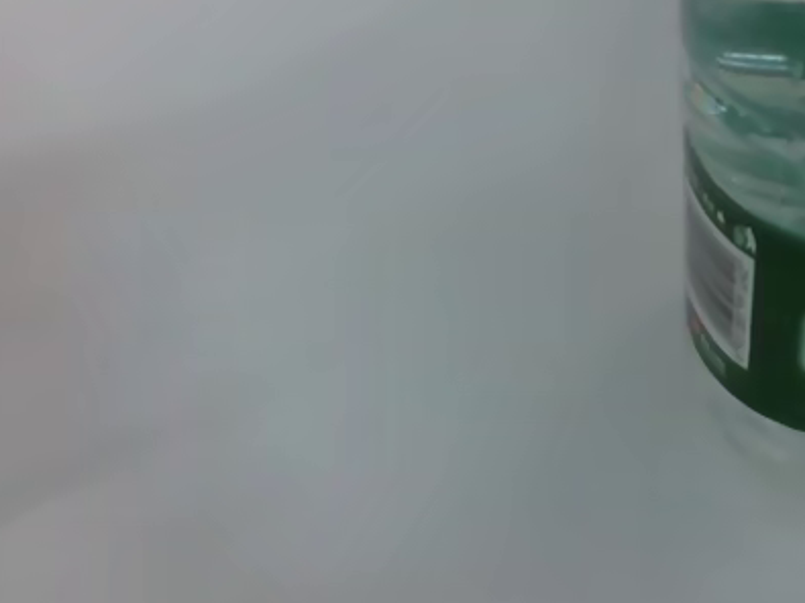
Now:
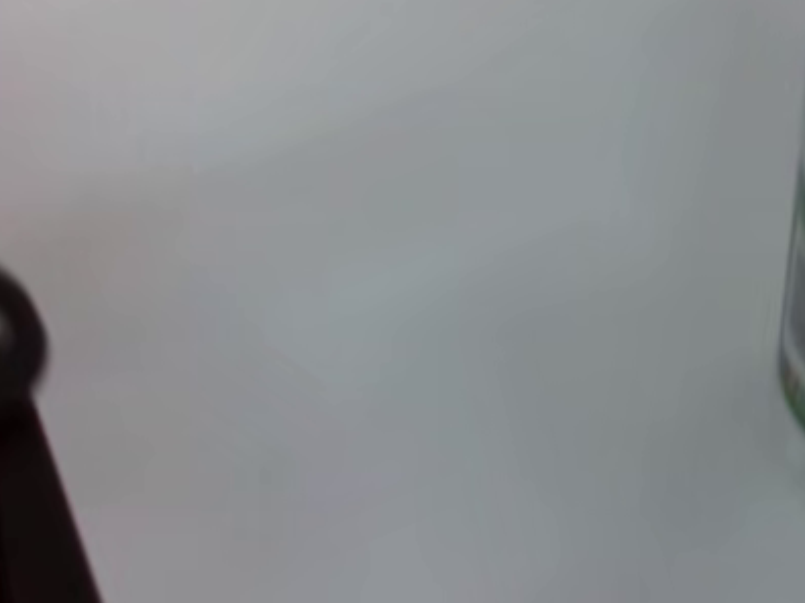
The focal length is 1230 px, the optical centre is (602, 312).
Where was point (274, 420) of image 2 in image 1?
[181, 392]
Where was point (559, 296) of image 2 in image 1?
[467, 244]
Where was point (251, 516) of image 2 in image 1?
[164, 492]
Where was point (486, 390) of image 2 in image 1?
[397, 346]
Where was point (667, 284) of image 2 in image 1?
[577, 224]
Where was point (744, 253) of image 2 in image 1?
[654, 188]
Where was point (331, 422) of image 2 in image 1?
[240, 390]
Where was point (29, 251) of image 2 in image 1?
out of view
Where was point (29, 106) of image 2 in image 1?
out of view
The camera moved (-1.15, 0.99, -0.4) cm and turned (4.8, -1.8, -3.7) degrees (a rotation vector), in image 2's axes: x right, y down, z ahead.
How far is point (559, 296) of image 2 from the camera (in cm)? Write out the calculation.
In image 1: (467, 244)
Lens distortion: small
Without the rotation = (467, 244) rotated by (-4.8, 1.8, 3.7) degrees = (507, 340)
Parallax in x = 507 - 559 = -52 px
Pixels from centre = 507 - 602 = -95 px
Depth = (focal length * move right - pixels from centre * move ahead) / parallax = (1230 * (-1.15) - (-95) * (-0.4)) / (-52) = (-1414.5 - 38) / (-52) = -1452.5 / (-52) = 27.9 cm
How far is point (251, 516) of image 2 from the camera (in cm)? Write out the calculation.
In image 1: (164, 492)
Lens distortion: small
Without the rotation = (164, 492) rotated by (-4.8, 1.8, 3.7) degrees = (187, 568)
Parallax in x = 187 - 251 = -64 px
Pixels from centre = 187 - 602 = -415 px
Depth = (focal length * move right - pixels from centre * move ahead) / parallax = (1230 * (-1.15) - (-415) * (-0.4)) / (-64) = (-1414.5 - 166) / (-64) = -1580.5 / (-64) = 24.7 cm
